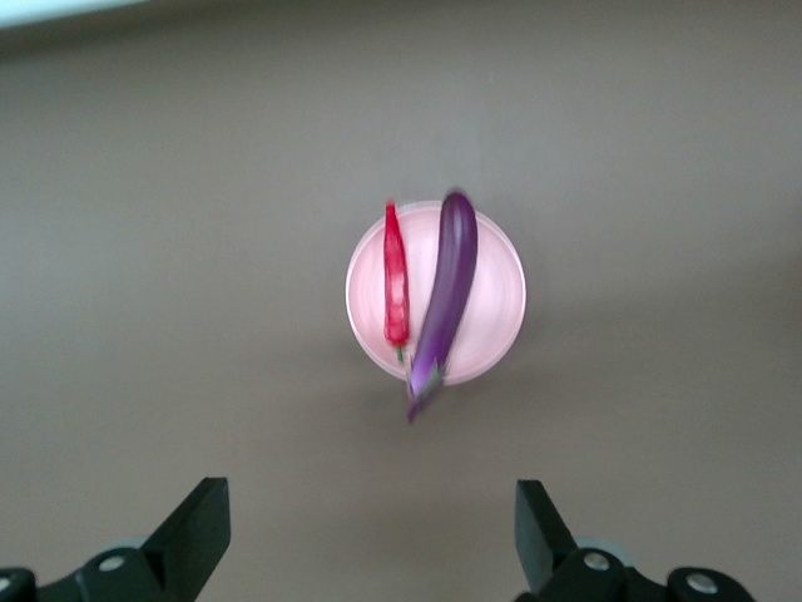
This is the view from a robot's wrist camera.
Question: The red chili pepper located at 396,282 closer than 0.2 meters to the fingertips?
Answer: nope

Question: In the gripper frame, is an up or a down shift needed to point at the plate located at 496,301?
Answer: up

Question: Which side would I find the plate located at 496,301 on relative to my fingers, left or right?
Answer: right

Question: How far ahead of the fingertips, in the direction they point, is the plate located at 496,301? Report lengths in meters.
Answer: around 0.380 meters

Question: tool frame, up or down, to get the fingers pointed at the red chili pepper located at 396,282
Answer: up

